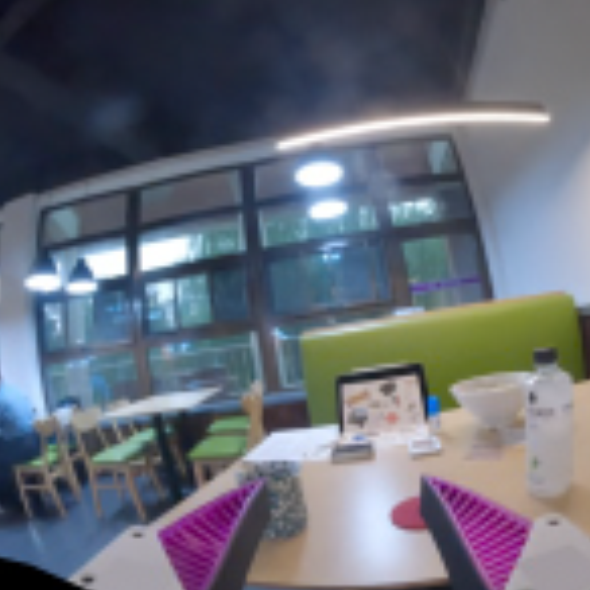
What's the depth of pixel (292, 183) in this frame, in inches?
141.8 in.
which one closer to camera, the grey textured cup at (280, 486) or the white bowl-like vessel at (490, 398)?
The grey textured cup.
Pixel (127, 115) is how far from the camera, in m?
2.556 m.
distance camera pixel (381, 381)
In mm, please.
933 mm.
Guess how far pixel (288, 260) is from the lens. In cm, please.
353.7 cm.
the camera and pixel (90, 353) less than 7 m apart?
Yes.
